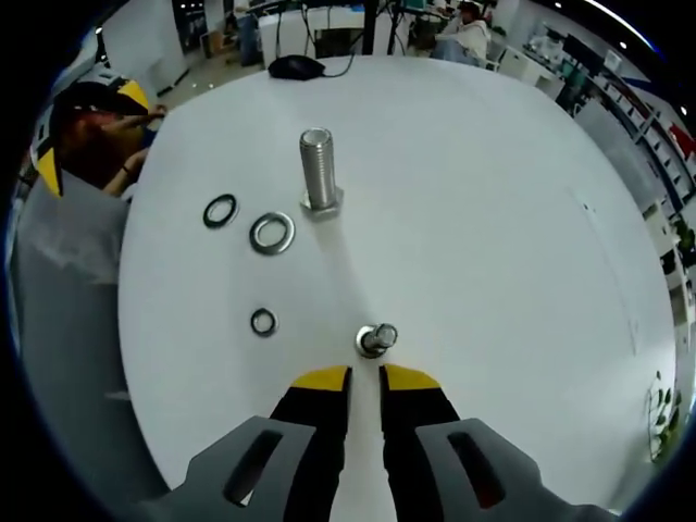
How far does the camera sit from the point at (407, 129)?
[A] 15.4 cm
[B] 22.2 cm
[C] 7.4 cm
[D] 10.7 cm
B
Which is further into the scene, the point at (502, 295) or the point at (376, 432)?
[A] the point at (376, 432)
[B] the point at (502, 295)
B
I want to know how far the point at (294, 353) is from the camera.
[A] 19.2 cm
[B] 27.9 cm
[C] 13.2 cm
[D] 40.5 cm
C
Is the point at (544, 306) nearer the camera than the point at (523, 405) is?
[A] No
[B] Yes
A
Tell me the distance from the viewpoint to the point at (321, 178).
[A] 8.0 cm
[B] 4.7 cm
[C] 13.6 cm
C
